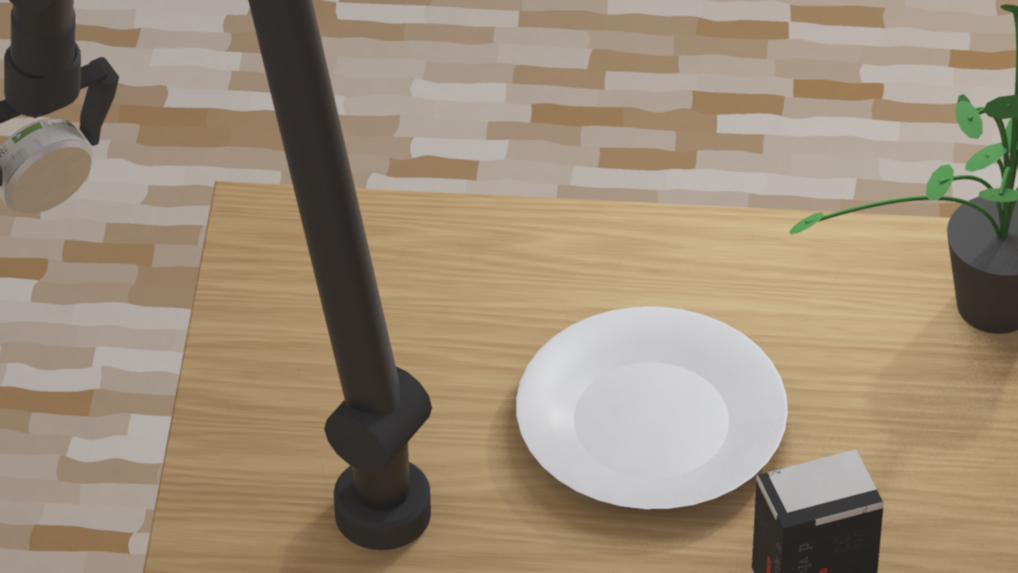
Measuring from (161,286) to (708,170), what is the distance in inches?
25.45

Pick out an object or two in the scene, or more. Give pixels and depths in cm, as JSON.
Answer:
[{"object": "can", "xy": [43, 165], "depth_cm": 332.5}]

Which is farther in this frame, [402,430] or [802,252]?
[802,252]

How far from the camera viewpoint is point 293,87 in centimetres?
305.3

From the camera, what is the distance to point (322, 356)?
11.587 feet

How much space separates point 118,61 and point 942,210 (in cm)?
99.4

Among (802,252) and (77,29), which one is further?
(77,29)

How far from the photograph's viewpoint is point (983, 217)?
3.516 metres

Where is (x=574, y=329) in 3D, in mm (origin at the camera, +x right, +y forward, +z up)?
(58, 3521, -38)

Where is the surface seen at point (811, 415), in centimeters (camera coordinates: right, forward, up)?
(26.3, 347.9, -11.2)

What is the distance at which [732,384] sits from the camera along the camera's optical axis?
349.3 centimetres

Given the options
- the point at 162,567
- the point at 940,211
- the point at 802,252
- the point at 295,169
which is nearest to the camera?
the point at 295,169

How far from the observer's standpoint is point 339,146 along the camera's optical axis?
3.106m

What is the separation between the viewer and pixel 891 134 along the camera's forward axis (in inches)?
183.27

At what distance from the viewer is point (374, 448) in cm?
328.2

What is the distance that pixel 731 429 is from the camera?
3.461 meters

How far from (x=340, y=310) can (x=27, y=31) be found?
1.098ft

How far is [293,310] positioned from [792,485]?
22.49 inches
